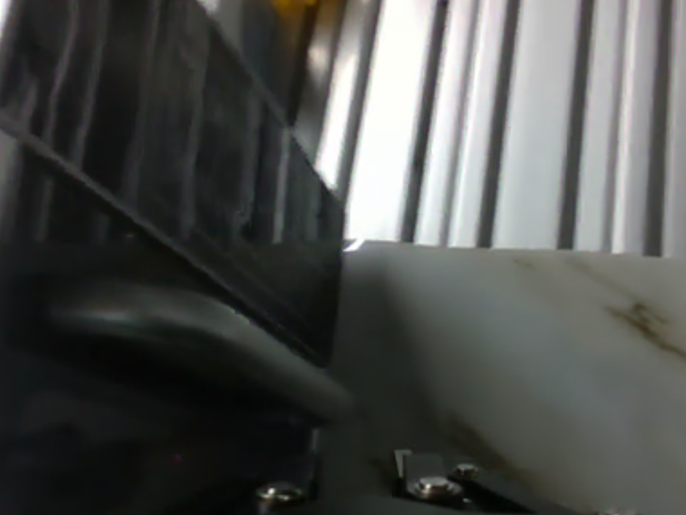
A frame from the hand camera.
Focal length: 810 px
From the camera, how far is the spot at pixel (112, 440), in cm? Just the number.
21.0
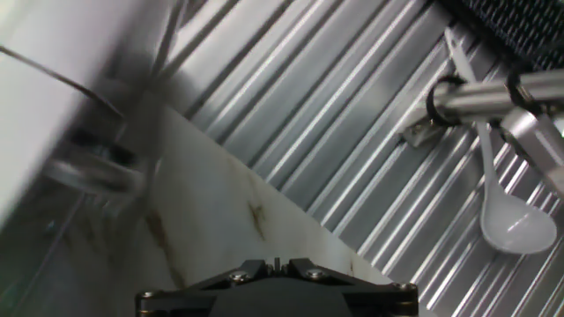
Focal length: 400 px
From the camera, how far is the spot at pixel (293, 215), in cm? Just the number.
41.8
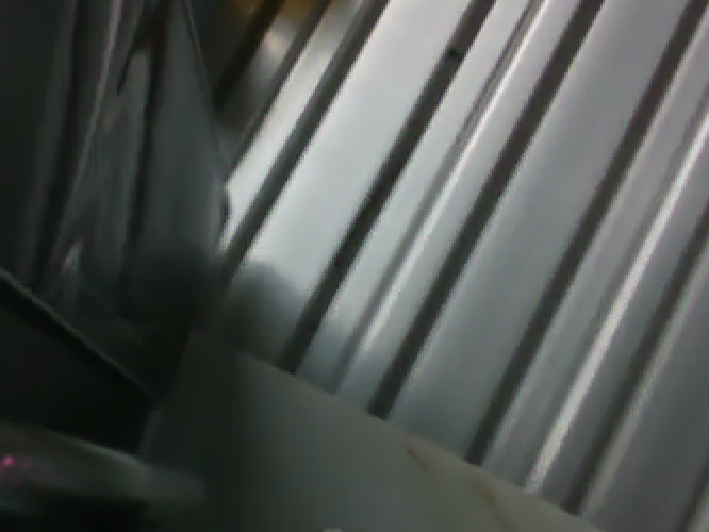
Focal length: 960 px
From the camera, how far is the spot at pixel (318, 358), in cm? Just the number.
37.8
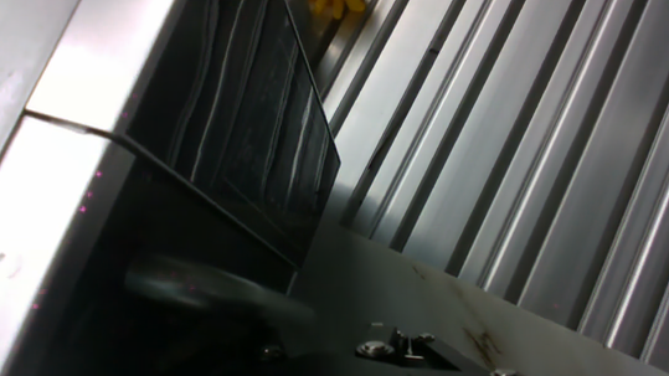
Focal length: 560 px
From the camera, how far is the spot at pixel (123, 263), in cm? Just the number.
14.9
